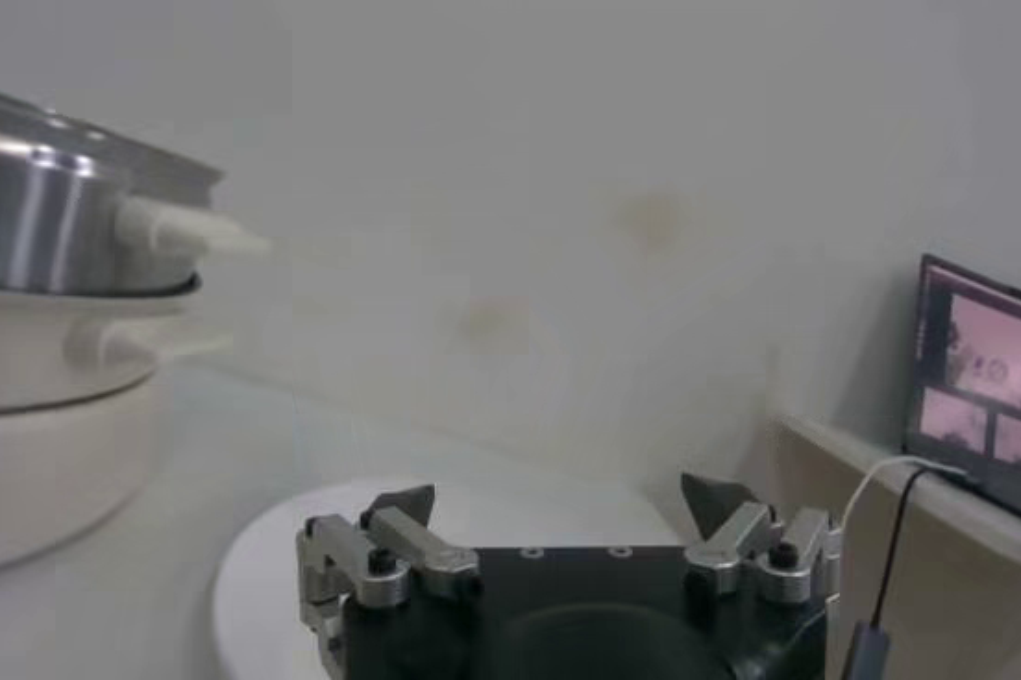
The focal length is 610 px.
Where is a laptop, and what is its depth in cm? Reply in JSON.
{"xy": [1016, 381], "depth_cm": 78.3}
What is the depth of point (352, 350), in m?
0.713
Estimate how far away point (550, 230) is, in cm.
72.9
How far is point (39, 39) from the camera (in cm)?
60.9
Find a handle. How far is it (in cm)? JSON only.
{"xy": [169, 230], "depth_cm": 29.2}
